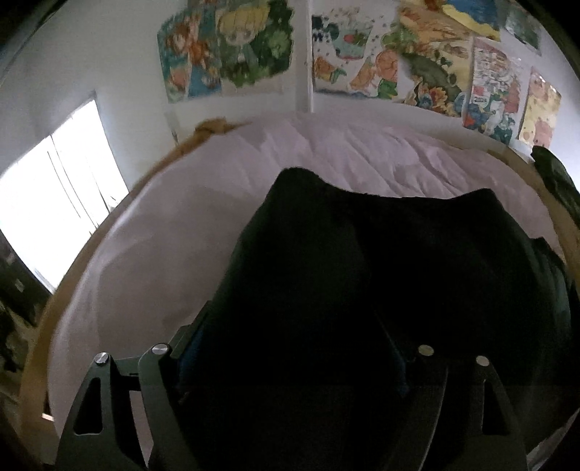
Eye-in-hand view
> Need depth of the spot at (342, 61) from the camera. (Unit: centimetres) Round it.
The camera is 48 centimetres from the spot at (342, 61).
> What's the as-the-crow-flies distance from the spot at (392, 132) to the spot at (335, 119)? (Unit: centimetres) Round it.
Roughly 17 centimetres in a straight line.
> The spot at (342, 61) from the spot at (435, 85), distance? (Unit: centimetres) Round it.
They're about 32 centimetres apart.
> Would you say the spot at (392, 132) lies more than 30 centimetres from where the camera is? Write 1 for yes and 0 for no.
1
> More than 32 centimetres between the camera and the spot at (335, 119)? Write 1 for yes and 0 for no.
1
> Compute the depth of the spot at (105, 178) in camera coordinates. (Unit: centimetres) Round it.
Depth: 97 centimetres.
